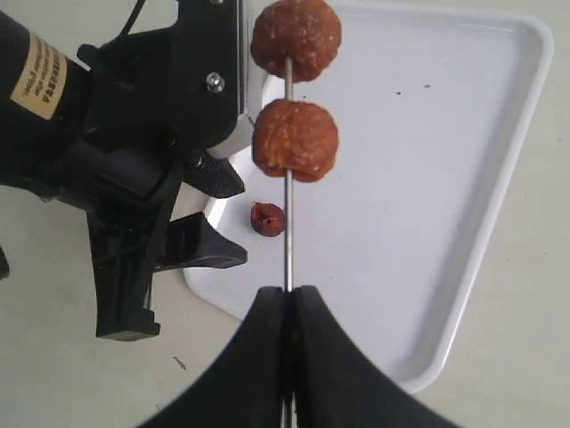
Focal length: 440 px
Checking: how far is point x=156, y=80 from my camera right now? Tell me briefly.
Point x=156, y=80 has a depth from the camera of 6.6 inches.
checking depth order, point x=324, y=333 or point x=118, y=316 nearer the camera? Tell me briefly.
Point x=324, y=333 and point x=118, y=316 differ in depth, and the closer of them is point x=324, y=333.
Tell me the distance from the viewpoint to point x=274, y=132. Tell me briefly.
Point x=274, y=132 appears at a camera distance of 4.3 inches.
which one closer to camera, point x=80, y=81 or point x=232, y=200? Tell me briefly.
Of point x=80, y=81 and point x=232, y=200, the camera is closer to point x=80, y=81.
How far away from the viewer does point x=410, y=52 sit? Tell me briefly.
The camera sees point x=410, y=52 at a depth of 13.0 inches.
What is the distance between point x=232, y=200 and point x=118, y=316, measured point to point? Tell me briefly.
Point x=232, y=200 and point x=118, y=316 sit about 6.7 inches from each other.
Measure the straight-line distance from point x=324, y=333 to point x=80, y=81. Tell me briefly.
Point x=324, y=333 and point x=80, y=81 sit about 5.5 inches from each other.
